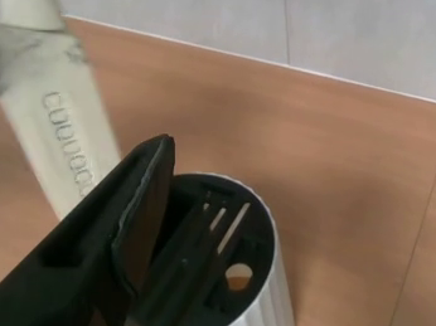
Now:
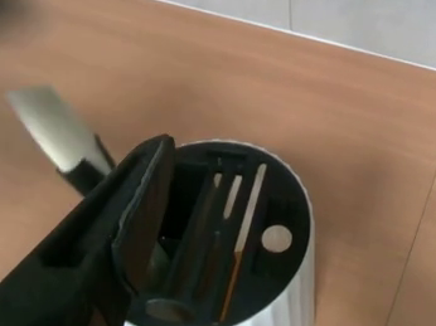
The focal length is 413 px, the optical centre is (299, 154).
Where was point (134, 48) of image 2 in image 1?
[137, 83]
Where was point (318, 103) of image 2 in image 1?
[314, 134]
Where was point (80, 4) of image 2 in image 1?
[86, 42]
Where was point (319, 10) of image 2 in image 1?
[314, 45]
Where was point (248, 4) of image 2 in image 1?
[247, 40]
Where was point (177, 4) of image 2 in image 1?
[179, 41]
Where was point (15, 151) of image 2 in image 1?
[22, 184]
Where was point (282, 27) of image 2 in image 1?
[280, 61]
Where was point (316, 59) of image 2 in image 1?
[313, 91]
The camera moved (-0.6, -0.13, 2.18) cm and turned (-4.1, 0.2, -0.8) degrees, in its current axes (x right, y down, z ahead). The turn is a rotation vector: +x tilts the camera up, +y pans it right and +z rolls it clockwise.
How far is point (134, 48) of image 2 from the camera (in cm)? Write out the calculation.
Same point in image 1: (137, 83)
Lens distortion: small
Corrected for the turn = (137, 83) rotated by (4.1, -0.2, 0.8) degrees = (134, 50)
Disparity in y = 50 - 48 = 2 px, too small to triangulate
Depth: about 78.2 cm
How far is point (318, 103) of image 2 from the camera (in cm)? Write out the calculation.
Same point in image 1: (314, 134)
Lens distortion: small
Corrected for the turn = (314, 134) rotated by (4.1, -0.2, 0.8) degrees = (313, 104)
Disparity in x = 313 - 318 = -5 px, too small to triangulate
Depth: about 67.3 cm
